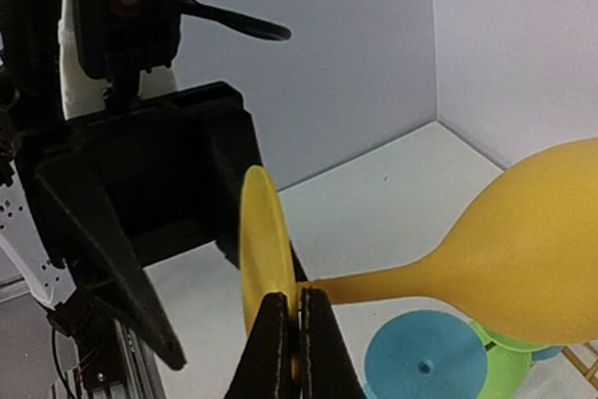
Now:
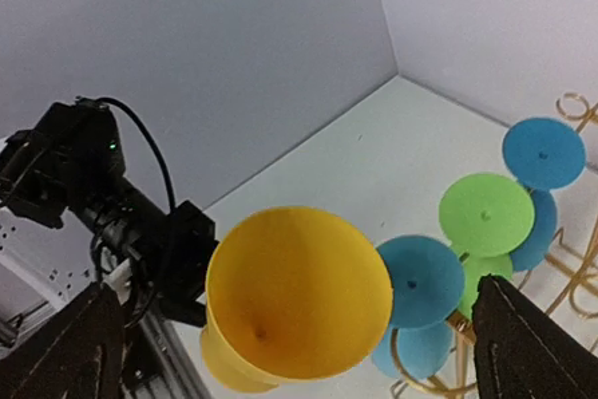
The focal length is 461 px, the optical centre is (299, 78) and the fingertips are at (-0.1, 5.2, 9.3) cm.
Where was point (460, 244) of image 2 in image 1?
[486, 330]
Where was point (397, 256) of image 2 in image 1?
[412, 330]
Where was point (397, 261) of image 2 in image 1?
[410, 336]
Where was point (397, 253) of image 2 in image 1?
[412, 327]
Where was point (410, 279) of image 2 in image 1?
[422, 360]
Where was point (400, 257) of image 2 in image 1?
[414, 332]
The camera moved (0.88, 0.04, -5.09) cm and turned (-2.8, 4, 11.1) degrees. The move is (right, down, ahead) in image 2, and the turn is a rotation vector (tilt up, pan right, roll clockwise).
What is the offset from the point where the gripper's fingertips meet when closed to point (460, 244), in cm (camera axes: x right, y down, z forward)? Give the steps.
In image 1: (486, 330)
Lens distortion: too large to triangulate
Depth ≈ 30.7 cm
Right of the camera ≈ 11.7 cm
Down from the camera ≈ 12.1 cm
Offset = (right, down, depth) − fingertips = (11.7, 12.1, 30.7) − (-0.1, 5.2, 9.3) = (11.8, 6.9, 21.4) cm
Between the fingers? no
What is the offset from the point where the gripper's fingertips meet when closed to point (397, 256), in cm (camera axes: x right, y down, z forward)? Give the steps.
In image 1: (412, 330)
Lens distortion: too large to triangulate
Depth ≈ 31.1 cm
Right of the camera ≈ 7.1 cm
Down from the camera ≈ 12.9 cm
Offset = (right, down, depth) − fingertips = (7.1, 12.9, 31.1) − (-0.1, 5.2, 9.3) = (7.2, 7.7, 21.8) cm
Between the fingers? no
